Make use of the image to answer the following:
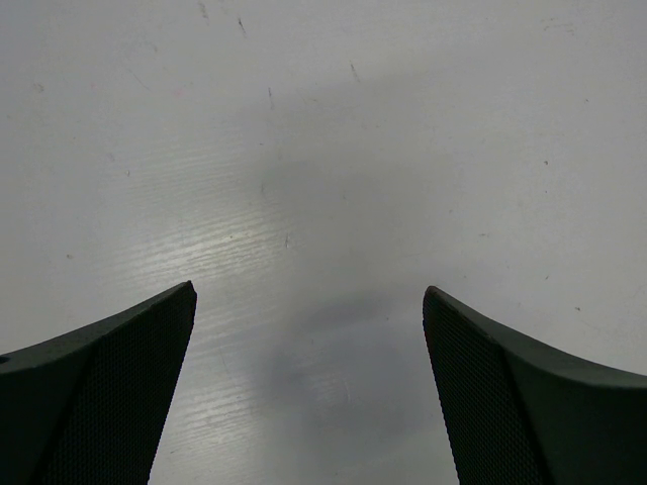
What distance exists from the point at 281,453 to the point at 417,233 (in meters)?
0.174

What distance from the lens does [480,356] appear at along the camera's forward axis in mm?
93

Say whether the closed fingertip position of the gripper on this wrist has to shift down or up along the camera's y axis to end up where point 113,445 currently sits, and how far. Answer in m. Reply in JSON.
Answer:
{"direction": "down", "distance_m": 0.030}

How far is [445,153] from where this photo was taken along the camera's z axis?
0.290 metres

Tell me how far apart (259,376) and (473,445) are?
18.5 centimetres

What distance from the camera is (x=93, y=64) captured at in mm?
267

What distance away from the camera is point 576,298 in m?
0.291

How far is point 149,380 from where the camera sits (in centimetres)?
11.1

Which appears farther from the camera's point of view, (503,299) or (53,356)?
(503,299)

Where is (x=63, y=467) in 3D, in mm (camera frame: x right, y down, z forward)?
(-51, 44, 77)

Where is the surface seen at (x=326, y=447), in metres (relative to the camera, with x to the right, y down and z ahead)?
(0.003, 0.134, 0.261)

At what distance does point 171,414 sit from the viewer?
0.828 feet

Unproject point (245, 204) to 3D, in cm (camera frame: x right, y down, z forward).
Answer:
(-5.2, -2.8, 27.0)

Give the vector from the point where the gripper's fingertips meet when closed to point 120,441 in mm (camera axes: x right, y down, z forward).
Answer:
(-44, 31, -53)

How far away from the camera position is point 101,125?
0.866ft

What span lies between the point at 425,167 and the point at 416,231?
0.048 meters

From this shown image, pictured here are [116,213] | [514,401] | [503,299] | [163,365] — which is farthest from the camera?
[503,299]

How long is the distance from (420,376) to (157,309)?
0.208 metres

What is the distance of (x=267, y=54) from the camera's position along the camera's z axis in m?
0.281

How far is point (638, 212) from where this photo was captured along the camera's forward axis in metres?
0.304

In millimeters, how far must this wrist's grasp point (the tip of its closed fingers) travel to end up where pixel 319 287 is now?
122

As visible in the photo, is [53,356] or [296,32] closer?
[53,356]

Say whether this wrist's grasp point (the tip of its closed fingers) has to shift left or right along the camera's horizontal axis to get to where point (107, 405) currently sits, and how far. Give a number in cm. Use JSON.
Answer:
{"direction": "left", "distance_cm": 4.4}

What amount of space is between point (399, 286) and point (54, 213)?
0.236m

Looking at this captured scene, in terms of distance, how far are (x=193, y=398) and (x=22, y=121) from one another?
0.704 feet

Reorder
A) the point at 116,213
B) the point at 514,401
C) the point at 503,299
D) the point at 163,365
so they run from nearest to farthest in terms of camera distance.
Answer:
the point at 514,401 → the point at 163,365 → the point at 116,213 → the point at 503,299

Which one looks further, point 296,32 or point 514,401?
point 296,32
